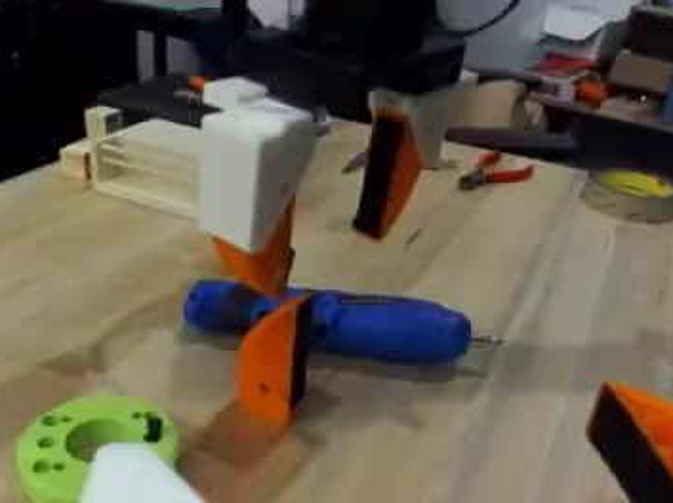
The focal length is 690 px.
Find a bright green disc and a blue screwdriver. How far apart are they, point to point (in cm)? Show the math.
Bright green disc: pixel (96, 420), depth ≈ 40.1 cm
Blue screwdriver: pixel (376, 326), depth ≈ 47.9 cm
Offset across the image ≈ 18.2 cm
Depth offset = 47.9 − 40.1 = 7.8 cm
Distance = √(offset across the image² + depth offset²) = √(18.2² + 7.8²) = 19.8 cm
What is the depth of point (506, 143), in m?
1.196
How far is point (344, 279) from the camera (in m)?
0.607
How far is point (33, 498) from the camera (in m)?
0.360
